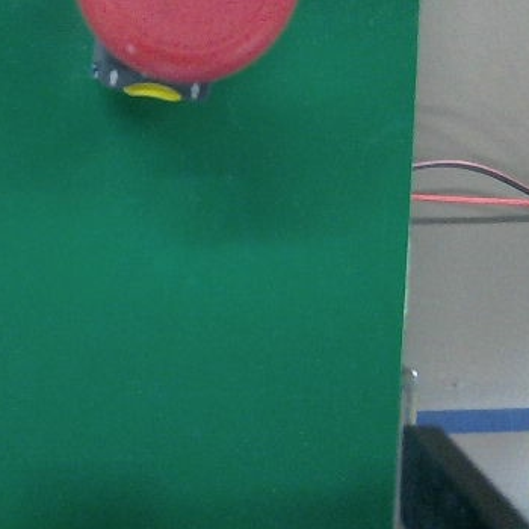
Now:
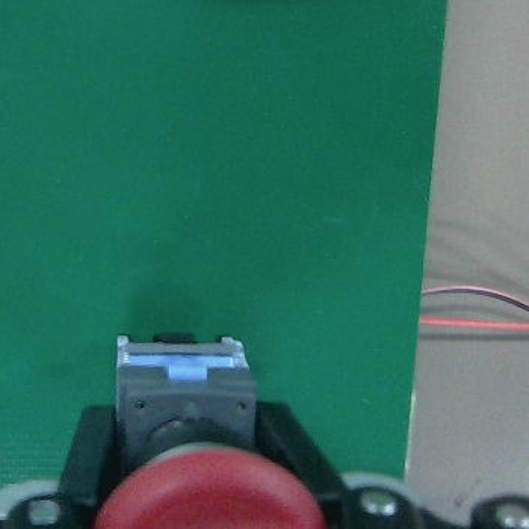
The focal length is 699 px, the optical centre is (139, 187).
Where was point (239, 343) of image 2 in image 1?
hidden
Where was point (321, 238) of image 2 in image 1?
[319, 79]
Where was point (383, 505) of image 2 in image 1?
on the gripper
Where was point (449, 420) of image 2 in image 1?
[443, 303]
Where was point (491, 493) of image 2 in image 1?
[486, 373]
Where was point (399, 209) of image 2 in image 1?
[391, 49]
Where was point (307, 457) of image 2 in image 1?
on the gripper
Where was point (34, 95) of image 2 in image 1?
out of view
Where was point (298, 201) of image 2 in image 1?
[296, 45]
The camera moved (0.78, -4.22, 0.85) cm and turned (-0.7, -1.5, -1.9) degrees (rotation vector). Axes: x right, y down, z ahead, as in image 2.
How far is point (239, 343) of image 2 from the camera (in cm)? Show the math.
Same point in image 1: hidden, so can't triangulate
Depth ≈ 17.5 cm
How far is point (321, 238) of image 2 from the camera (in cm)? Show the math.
Same point in image 1: (319, 79)
Lens distortion: small
Corrected for the turn = (319, 79) rotated by (0.7, 1.5, 1.9) degrees = (343, 76)
Disparity in y = 76 - 238 = -162 px
Pixels from centre = 76 - 187 = -111 px
Depth = (focal length · move down - pixels from centre · move ahead) / disparity = (699 · (-4.22) - (-111) · 0.85) / (-162) = (-2949.78 - (-94.35)) / (-162) = -2855.43 / (-162) = 17.6 cm
